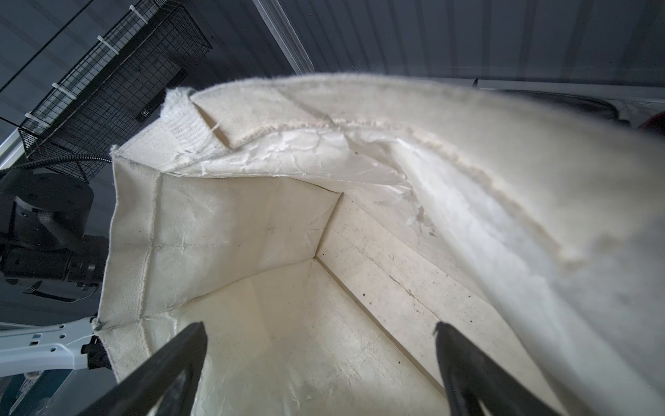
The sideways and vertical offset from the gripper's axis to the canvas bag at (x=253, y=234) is 3 inches to the left and 3 inches down.
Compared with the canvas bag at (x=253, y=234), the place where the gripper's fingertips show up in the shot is lower.
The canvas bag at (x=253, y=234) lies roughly 8 inches from the fingertips.
